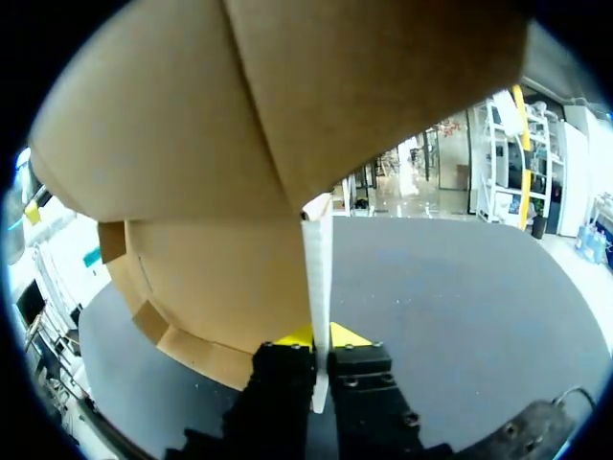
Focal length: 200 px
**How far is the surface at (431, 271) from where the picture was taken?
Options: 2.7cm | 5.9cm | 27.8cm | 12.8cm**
27.8cm

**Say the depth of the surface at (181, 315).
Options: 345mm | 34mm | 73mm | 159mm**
159mm

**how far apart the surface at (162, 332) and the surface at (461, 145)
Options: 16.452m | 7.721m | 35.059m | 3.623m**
3.623m

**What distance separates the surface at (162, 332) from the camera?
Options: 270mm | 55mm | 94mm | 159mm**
159mm

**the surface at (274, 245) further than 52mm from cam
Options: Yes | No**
Yes

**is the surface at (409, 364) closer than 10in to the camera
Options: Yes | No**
Yes

